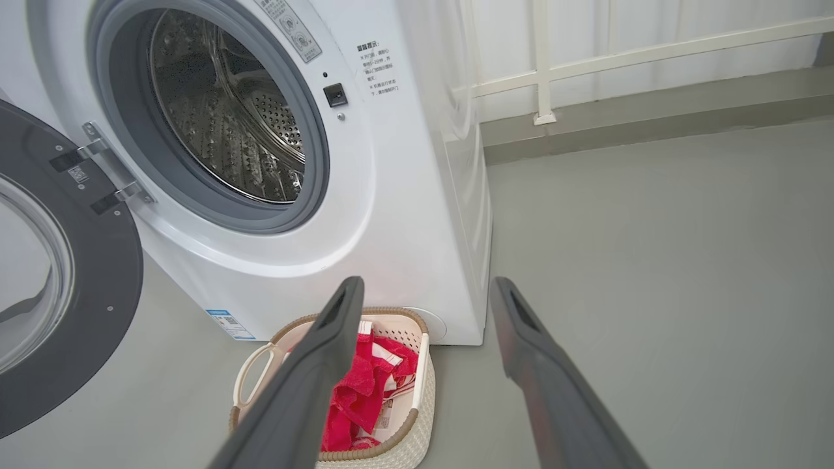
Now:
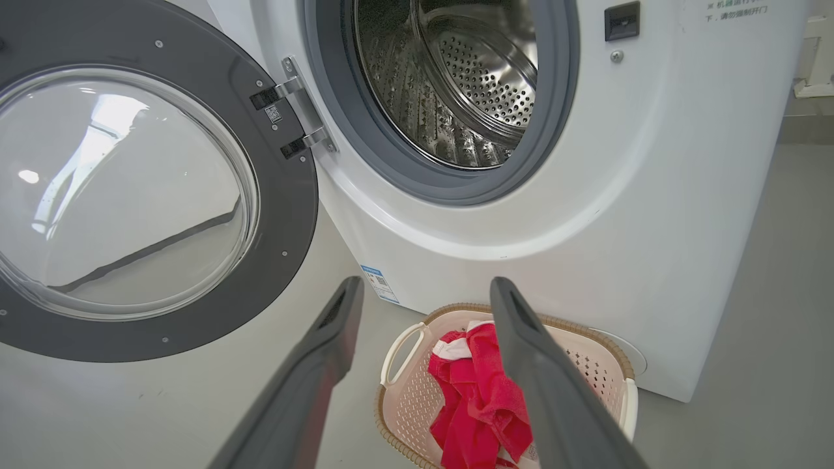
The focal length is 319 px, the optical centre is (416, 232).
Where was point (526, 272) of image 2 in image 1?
[342, 275]
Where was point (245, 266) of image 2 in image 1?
[63, 332]
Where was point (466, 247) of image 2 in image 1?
[295, 267]
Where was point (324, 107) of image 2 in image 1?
[133, 164]
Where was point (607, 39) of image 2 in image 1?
[331, 106]
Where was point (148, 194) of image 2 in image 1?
out of view
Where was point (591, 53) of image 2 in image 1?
[326, 114]
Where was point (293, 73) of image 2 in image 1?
[96, 135]
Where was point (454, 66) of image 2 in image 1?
[270, 118]
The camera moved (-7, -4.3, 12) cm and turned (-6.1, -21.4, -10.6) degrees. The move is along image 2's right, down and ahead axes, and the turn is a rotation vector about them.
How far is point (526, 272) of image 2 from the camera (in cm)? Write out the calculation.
In image 1: (342, 275)
Lens distortion: small
Corrected for the turn = (342, 275) rotated by (6.1, 21.4, 10.6) degrees = (459, 237)
Disparity in x = 459 - 526 = -67 px
Pixels from centre = 459 - 416 = 43 px
Depth = (focal length × move right - pixels from centre × move ahead) / disparity = (319 × (-7) - 43 × 12) / (-67) = (-2233 - 516) / (-67) = -2749 / (-67) = 41.0 cm
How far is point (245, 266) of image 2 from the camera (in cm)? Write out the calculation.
In image 1: (63, 332)
Lens distortion: too large to triangulate
Estimated depth ≈ 47.7 cm
